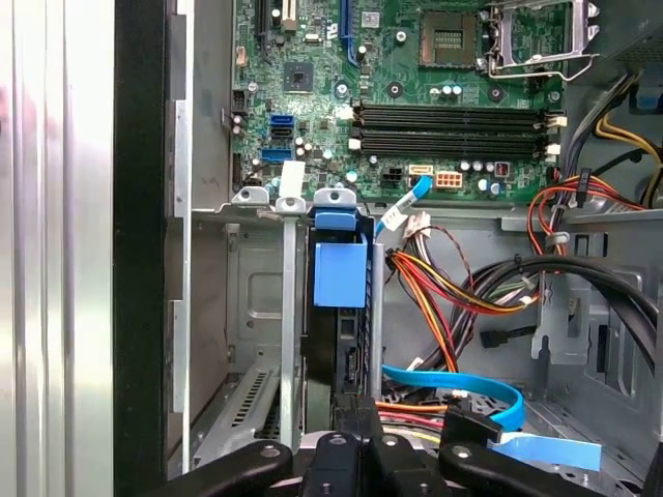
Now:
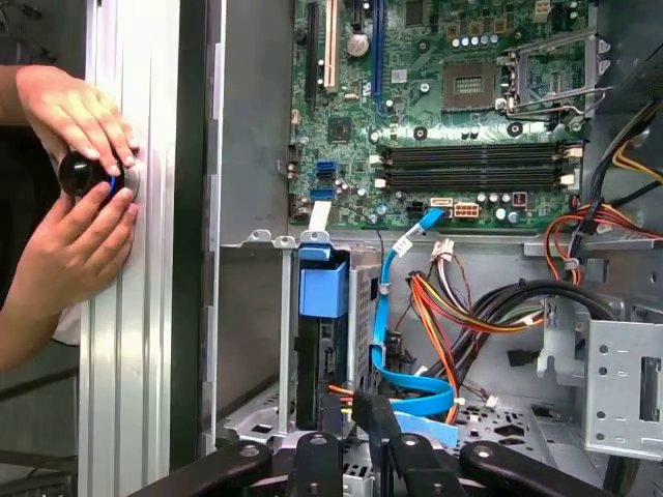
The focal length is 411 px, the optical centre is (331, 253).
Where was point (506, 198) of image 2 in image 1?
[490, 167]
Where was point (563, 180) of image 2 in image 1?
[549, 150]
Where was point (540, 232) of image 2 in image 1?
[516, 206]
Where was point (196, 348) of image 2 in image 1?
[158, 365]
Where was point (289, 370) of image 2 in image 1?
[294, 381]
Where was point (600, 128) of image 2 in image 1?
[571, 100]
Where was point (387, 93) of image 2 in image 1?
[357, 39]
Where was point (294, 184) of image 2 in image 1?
[239, 142]
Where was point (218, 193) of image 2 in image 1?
[187, 129]
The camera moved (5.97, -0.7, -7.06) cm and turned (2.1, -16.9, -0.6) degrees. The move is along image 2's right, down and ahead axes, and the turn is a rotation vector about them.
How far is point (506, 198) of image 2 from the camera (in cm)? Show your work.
Same point in image 1: (490, 167)
Lens distortion: small
With the camera's turn undone = (490, 167) rotated by (-2.1, 16.9, 0.6) degrees = (652, 171)
Disparity in x = 652 - 506 = 146 px
Pixels from centre = 652 - 331 = 321 px
Depth = (focal length * move right - pixels from centre * move ahead) / disparity = (411 * 5.97 - 321 * (-7.06)) / 146 = (2453.67 - (-2266.26)) / 146 = 4719.93 / 146 = 32.3 cm
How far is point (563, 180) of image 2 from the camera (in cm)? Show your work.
Same point in image 1: (549, 150)
Lens distortion: small
With the camera's turn undone = (549, 150) rotated by (-2.1, 16.9, 0.6) degrees = (738, 146)
Disparity in x = 738 - 563 = 175 px
Pixels from centre = 738 - 331 = 407 px
Depth = (focal length * move right - pixels from centre * move ahead) / disparity = (411 * 5.97 - 407 * (-7.06)) / 175 = (2453.67 - (-2873.42)) / 175 = 5327.09 / 175 = 30.4 cm
